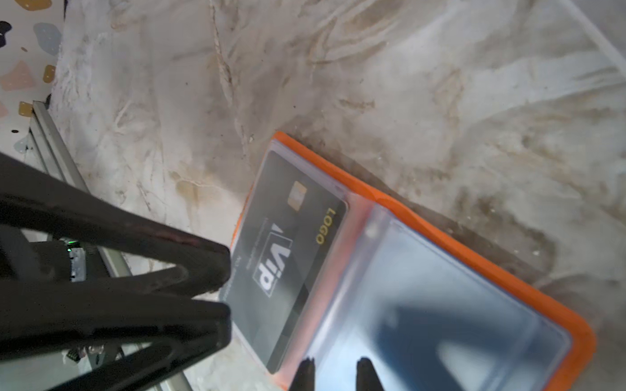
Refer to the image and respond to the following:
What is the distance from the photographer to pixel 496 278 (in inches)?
3.63

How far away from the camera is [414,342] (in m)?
0.103

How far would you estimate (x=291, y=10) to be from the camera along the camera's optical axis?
0.528 feet

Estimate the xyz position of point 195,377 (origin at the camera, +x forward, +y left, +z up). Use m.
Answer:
(0.202, 0.076, -0.112)

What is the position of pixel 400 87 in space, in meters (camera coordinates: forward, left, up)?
(0.121, -0.036, 0.041)

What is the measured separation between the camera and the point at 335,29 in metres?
0.142

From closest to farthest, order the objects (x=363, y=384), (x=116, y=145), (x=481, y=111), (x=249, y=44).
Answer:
(x=363, y=384) → (x=481, y=111) → (x=249, y=44) → (x=116, y=145)

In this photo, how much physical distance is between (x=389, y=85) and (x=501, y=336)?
9.4 cm

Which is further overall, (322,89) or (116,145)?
(116,145)

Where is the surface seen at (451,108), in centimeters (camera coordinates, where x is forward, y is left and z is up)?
(10.7, -5.1, 3.0)

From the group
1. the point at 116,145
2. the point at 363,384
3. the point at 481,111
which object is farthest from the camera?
the point at 116,145

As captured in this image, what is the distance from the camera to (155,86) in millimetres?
252

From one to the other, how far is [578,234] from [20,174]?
15.9cm

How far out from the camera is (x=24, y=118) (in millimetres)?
497

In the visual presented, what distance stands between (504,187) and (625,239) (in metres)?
0.033

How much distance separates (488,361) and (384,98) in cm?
9.7

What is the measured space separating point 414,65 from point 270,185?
81mm

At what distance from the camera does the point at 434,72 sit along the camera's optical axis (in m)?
0.112

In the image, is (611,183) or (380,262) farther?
(380,262)

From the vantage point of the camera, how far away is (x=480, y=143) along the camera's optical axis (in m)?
0.101

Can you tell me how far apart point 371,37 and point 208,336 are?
0.122m

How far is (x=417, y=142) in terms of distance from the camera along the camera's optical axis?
0.115 metres

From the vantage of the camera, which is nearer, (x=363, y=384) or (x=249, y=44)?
(x=363, y=384)
